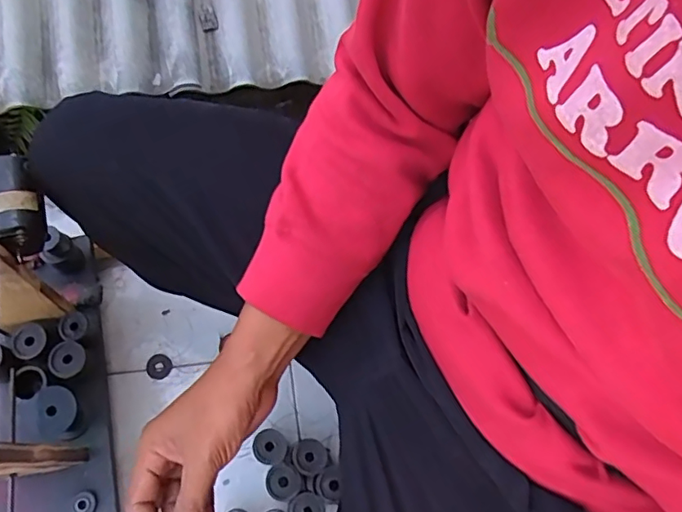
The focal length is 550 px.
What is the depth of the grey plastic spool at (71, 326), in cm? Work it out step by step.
Edge pixels: (74, 310), (74, 341)
Physical size ≈ 4.0 cm
Apparent size = 341 - 310 = 31 px
Distance = focal length · physical size / apparent size = 550 · 4.0 / 31 = 71.0 cm
